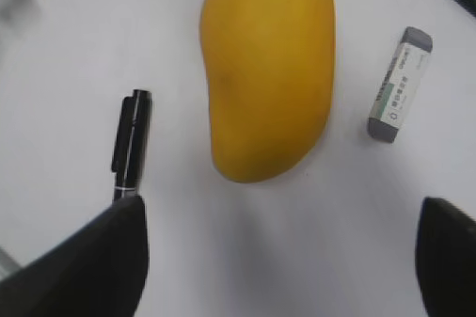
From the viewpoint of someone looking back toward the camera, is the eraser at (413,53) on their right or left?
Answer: Left.
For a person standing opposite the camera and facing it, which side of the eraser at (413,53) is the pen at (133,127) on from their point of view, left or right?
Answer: Right.
